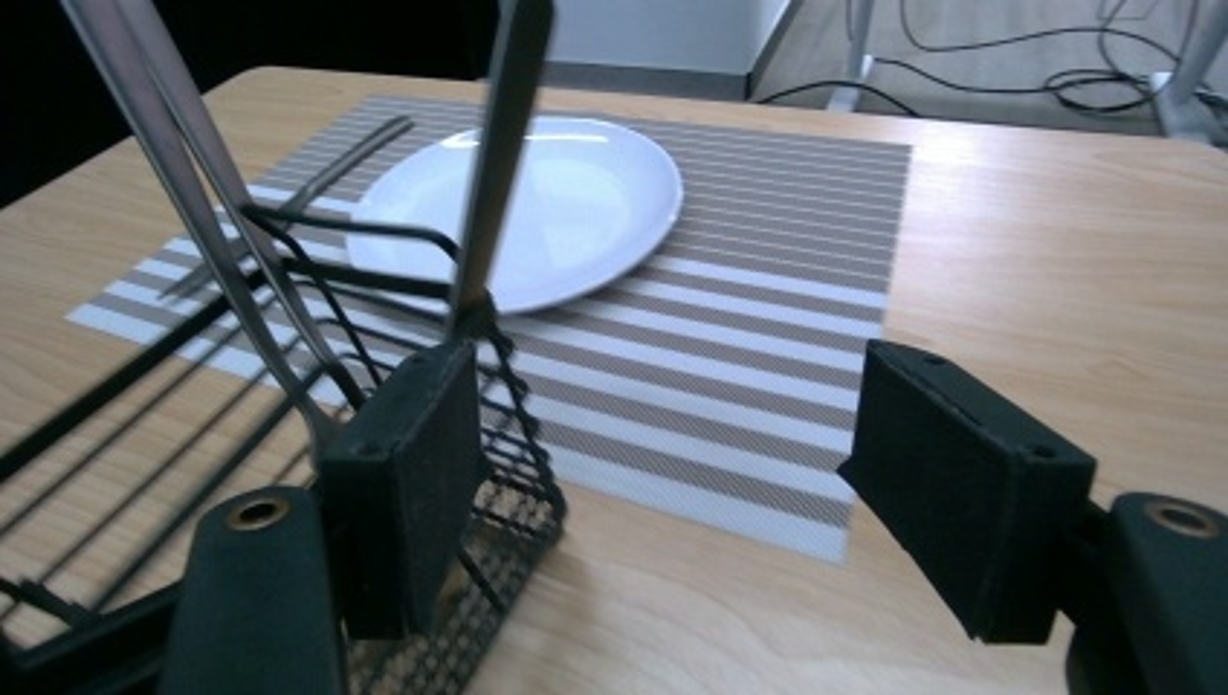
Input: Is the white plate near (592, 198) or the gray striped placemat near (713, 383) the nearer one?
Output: The gray striped placemat.
